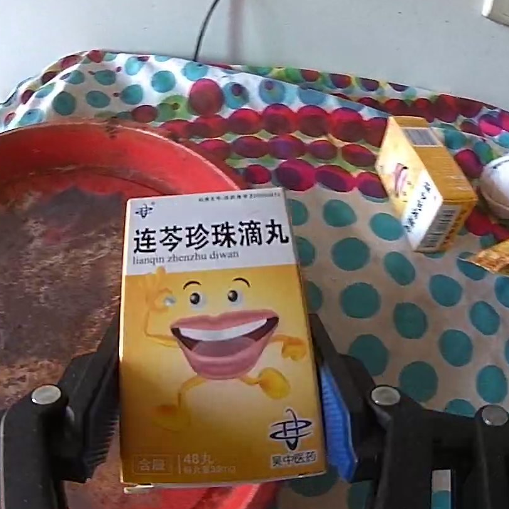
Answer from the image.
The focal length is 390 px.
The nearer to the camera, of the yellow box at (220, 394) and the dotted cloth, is the yellow box.
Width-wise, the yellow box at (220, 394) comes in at 4.9 cm.
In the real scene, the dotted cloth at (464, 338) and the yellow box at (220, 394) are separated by 18.2 cm, point to point.
